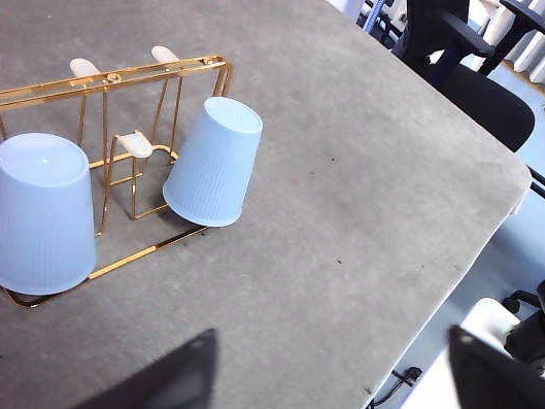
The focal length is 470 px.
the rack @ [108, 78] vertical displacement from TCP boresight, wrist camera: Up by 3 in
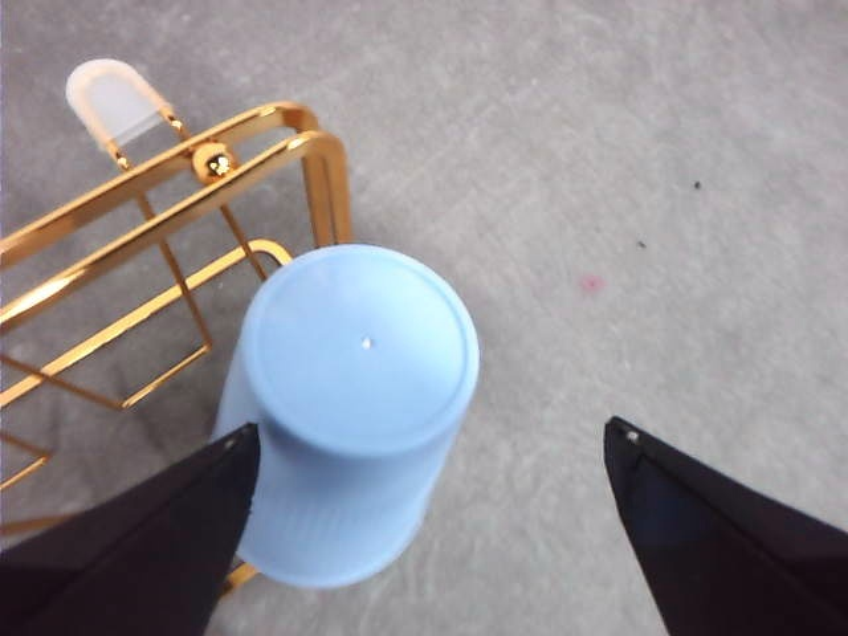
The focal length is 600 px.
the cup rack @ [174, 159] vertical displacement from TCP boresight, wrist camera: Up by 2 in
